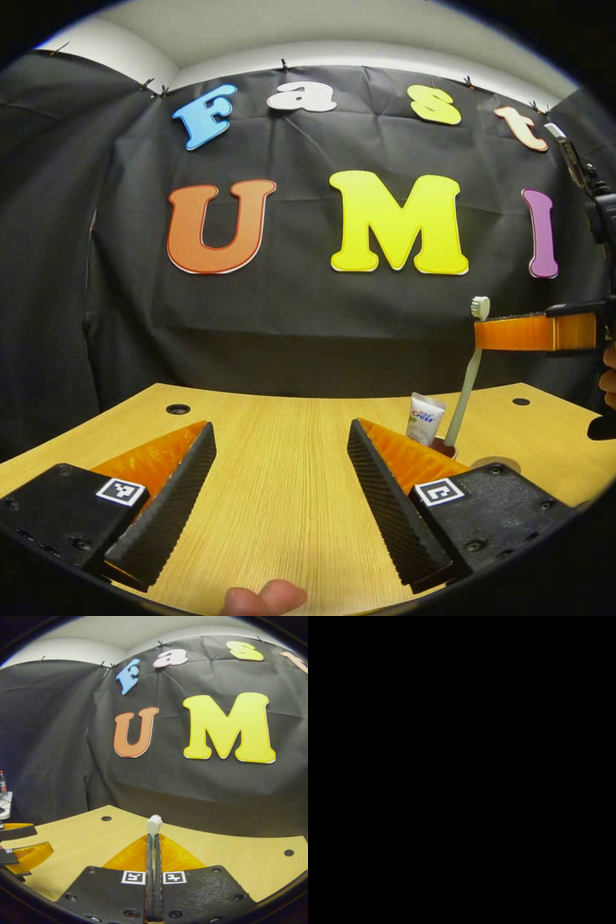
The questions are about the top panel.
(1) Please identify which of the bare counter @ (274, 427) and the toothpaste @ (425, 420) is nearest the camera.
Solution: the toothpaste
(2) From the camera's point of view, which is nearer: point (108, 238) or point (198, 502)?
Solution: point (198, 502)
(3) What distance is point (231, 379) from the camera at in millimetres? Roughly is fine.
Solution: about 622 millimeters
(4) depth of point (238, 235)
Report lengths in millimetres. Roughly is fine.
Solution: about 636 millimeters
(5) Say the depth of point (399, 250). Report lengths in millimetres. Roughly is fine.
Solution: about 624 millimeters
